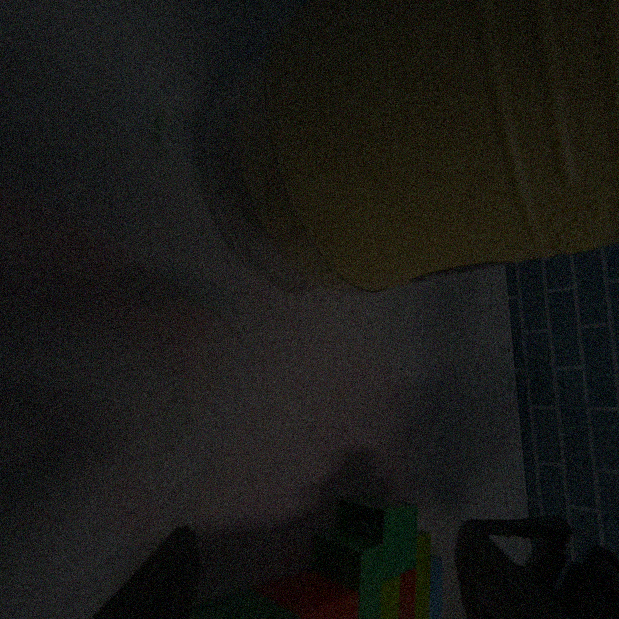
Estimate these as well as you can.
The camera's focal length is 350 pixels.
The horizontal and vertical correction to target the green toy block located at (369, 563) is 2.1 cm right and 8.1 cm down.
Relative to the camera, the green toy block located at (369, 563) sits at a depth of 16.8 cm.
